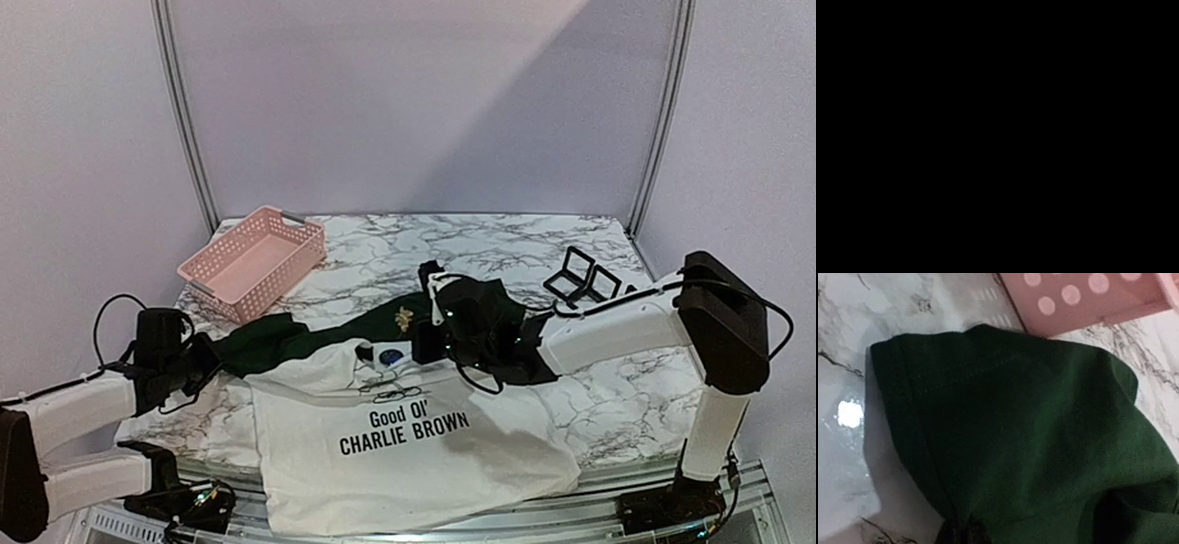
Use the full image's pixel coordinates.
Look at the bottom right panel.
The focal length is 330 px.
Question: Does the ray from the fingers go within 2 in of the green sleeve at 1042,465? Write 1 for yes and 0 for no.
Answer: 1

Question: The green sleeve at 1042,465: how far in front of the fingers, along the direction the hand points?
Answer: 3.1 cm

